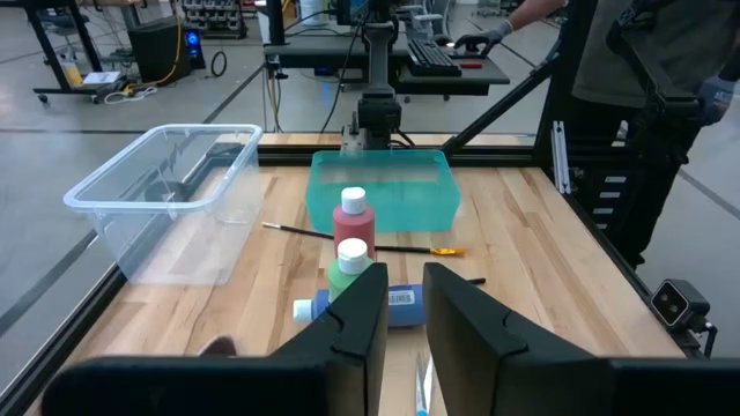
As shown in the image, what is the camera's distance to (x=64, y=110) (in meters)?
3.527

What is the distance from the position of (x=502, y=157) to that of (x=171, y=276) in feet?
2.231

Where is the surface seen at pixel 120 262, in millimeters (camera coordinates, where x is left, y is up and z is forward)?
(340, -69, 500)

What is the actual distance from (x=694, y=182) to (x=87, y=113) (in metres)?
4.893

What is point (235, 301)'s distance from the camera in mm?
504

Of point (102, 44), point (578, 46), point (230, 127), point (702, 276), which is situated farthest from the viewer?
point (102, 44)

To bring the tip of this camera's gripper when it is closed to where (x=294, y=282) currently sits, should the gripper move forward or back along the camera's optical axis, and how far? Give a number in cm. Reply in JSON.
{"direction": "forward", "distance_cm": 42.4}

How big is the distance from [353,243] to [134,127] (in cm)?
360.3

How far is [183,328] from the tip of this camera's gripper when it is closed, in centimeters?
45.2

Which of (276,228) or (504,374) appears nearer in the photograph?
(504,374)

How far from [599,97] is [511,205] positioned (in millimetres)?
283

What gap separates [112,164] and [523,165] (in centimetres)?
76.0

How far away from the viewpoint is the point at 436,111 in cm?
341.9

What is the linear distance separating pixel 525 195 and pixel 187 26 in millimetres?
5246

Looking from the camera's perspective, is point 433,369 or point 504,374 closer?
point 504,374

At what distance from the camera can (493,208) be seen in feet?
2.264

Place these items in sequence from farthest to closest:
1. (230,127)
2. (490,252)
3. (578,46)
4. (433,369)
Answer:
1. (578,46)
2. (230,127)
3. (490,252)
4. (433,369)

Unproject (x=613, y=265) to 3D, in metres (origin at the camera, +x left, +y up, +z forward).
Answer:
(-0.366, -0.081, 0.565)

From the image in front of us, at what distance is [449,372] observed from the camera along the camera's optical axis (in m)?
0.084

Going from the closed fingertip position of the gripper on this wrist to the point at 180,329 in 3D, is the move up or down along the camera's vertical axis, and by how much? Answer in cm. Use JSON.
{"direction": "down", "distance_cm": 12.8}

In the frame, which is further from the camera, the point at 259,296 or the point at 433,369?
the point at 259,296

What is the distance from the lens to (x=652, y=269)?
5.590 feet

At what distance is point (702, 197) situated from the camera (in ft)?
7.297

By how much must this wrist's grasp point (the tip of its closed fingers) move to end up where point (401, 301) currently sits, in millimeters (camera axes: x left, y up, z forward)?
(-24, -87, 336)

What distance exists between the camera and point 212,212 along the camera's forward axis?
454 mm

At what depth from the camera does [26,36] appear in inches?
194.29

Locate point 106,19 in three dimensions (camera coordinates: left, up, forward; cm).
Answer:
(332.5, 241.4, 462.8)
